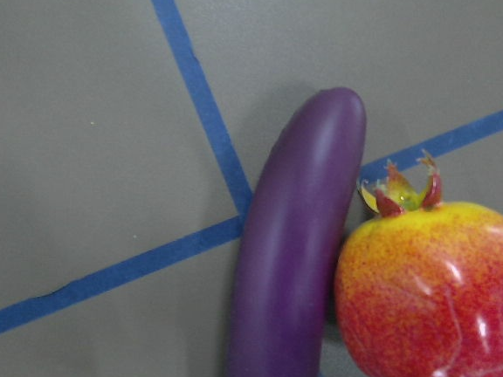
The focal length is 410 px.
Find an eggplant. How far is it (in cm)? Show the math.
Pixel: (297, 212)
Edge pixels: (241, 239), (336, 257)
Apparent span = √((336 − 241)² + (257 − 239)²) = 97 px
Physical span ≈ 4.1 cm
Depth = focal length × physical span / apparent span = 410 × 4.1 / 97 = 17.3 cm
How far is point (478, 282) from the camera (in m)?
0.13
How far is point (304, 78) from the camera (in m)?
0.20
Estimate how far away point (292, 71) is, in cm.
19.4
